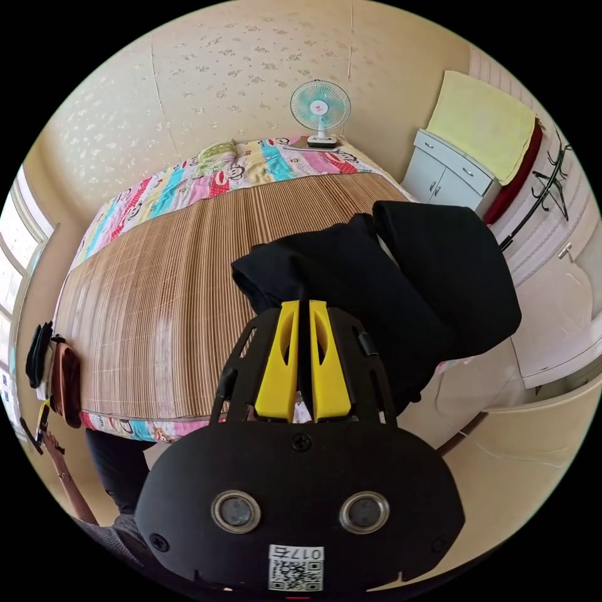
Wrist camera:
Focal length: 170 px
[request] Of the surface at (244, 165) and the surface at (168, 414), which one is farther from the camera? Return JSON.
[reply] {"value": "surface at (244, 165)"}
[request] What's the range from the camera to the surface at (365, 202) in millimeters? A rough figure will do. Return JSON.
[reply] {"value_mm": 640}
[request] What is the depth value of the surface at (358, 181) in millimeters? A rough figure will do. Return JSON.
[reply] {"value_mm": 715}
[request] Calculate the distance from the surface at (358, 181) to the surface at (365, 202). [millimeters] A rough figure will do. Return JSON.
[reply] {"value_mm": 194}
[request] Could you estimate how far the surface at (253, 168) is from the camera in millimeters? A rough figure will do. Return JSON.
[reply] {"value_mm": 818}
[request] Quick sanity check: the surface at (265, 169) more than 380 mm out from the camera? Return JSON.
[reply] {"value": true}
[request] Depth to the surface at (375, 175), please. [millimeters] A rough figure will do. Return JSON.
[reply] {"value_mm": 750}
